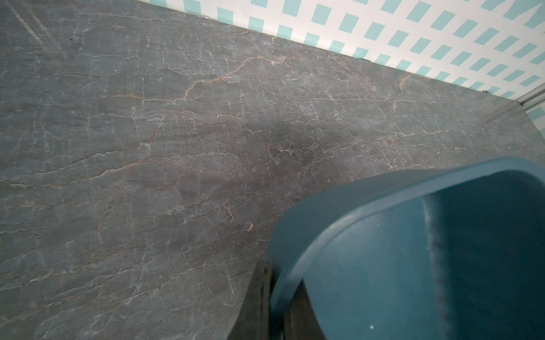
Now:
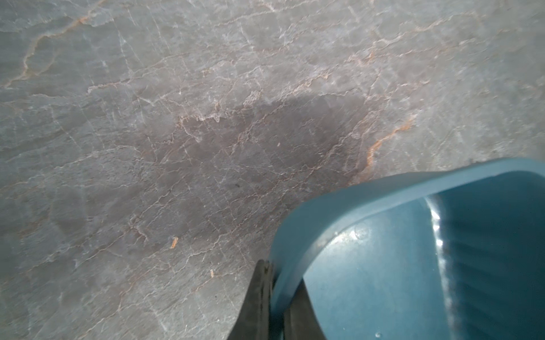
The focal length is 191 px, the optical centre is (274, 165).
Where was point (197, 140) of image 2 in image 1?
[276, 163]
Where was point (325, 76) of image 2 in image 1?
[362, 145]
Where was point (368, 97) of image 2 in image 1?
[391, 166]
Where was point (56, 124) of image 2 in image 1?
[194, 130]
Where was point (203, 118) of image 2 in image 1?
[281, 150]
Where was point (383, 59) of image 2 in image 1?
[401, 145]
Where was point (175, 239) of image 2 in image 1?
[251, 225]
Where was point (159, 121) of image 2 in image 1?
[254, 144]
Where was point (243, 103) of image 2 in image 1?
[308, 148]
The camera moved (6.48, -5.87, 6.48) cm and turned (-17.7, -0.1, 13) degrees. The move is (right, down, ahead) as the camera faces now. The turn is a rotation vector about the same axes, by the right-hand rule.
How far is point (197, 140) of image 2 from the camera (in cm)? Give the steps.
Match in image 1: (276, 163)
Lens distortion: small
Without the rotation = (276, 163) rotated by (17.7, 0.1, -13) degrees = (269, 102)
Parallax in x = 269 - 197 = 72 px
Pixels from centre = 269 - 274 = -5 px
Depth = (focal length · move right - pixels from centre · move ahead) / parallax = (191 · 6.48 - (-5) · 6.48) / 72 = (1237.68 - (-32.4)) / 72 = 1270.08 / 72 = 17.6 cm
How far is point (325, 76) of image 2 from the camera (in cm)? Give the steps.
Match in image 1: (362, 145)
Lens distortion: small
Without the rotation = (362, 145) rotated by (17.7, 0.1, -13) degrees = (357, 59)
Parallax in x = 357 - 325 = 32 px
Pixels from centre = 357 - 274 = 83 px
Depth = (focal length · move right - pixels from centre · move ahead) / parallax = (191 · 6.48 - 83 · 6.48) / 32 = (1237.68 - 537.84) / 32 = 699.84 / 32 = 21.9 cm
